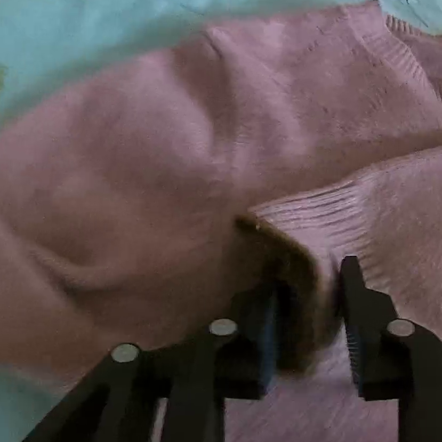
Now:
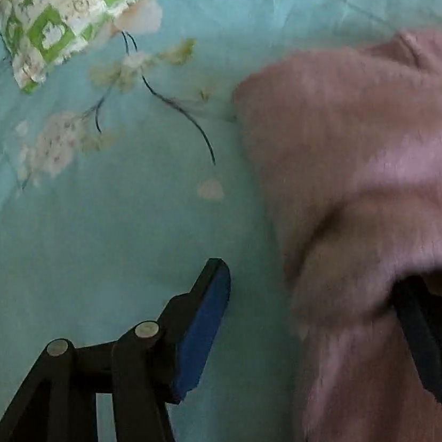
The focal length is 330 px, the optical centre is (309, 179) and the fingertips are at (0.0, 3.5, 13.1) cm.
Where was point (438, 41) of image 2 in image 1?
[256, 30]
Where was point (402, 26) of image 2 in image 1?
[220, 16]
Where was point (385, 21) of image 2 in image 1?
[203, 11]
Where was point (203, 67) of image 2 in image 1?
[7, 99]
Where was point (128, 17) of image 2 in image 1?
out of view
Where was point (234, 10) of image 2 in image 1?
[48, 24]
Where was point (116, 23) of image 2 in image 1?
out of view
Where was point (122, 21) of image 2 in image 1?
out of view
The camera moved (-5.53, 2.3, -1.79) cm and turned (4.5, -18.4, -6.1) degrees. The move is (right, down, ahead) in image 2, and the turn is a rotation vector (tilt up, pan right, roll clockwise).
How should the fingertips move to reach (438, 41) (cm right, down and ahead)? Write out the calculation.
Match in image 1: (256, 30)
Lens distortion: too large to triangulate
Depth by eye: about 20.6 cm
Right of the camera: about 9.1 cm
Down from the camera: about -9.7 cm
From the fingertips = (right, down, depth) - fingertips = (9.1, -9.7, 20.6) - (0.0, 3.5, 13.1) = (9.1, -13.2, 7.5) cm
Between the fingers? no
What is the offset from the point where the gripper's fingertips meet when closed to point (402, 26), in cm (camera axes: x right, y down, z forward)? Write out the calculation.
Match in image 1: (220, 16)
Lens distortion: too large to triangulate
Depth by eye: about 24.1 cm
Right of the camera: about 7.5 cm
Down from the camera: about -12.4 cm
From the fingertips = (right, down, depth) - fingertips = (7.5, -12.4, 24.1) - (0.0, 3.5, 13.1) = (7.5, -15.9, 11.0) cm
Between the fingers? no
